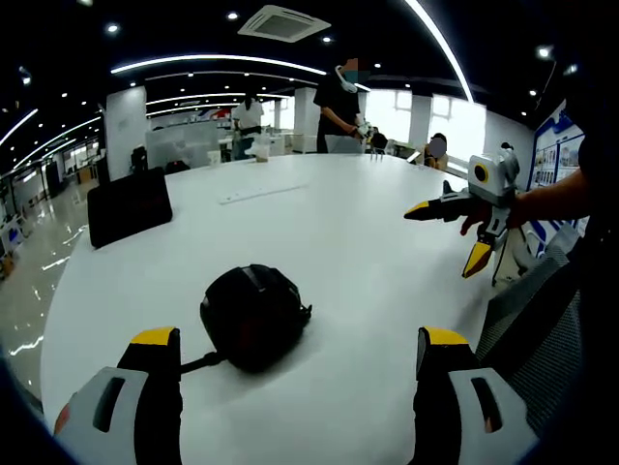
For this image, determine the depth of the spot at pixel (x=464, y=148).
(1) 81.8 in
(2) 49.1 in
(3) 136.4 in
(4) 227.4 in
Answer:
(3) 136.4 in
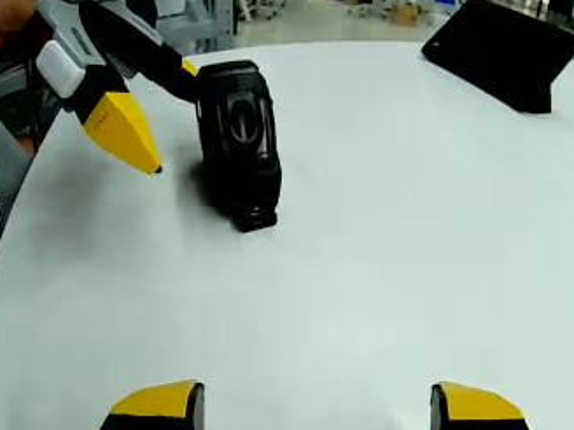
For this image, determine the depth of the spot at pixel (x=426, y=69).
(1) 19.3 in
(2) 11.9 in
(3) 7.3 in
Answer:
(1) 19.3 in
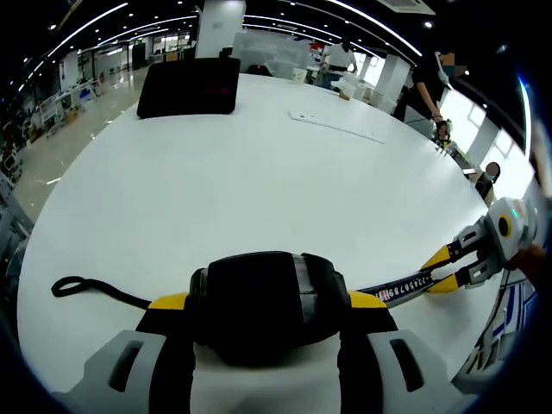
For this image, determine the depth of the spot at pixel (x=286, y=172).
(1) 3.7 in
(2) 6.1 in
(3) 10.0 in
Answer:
(3) 10.0 in
